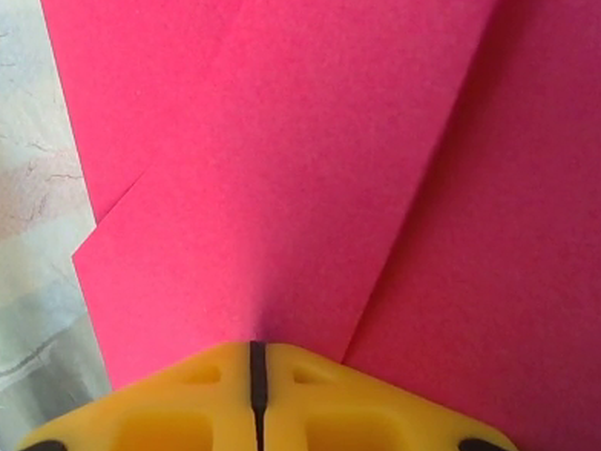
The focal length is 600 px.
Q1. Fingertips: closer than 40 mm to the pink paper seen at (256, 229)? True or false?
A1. true

